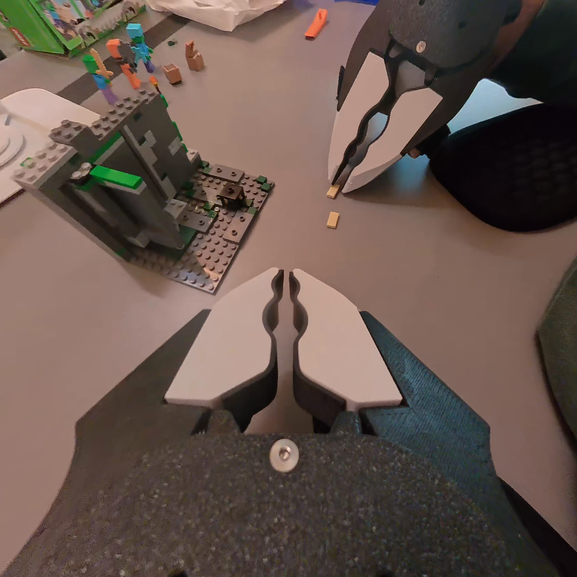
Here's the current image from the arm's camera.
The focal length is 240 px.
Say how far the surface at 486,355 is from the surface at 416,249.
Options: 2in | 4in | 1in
4in
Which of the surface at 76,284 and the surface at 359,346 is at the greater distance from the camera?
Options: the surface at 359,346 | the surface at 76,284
the surface at 76,284
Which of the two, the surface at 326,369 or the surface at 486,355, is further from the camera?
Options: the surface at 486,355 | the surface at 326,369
the surface at 486,355
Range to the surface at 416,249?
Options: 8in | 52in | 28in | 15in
8in
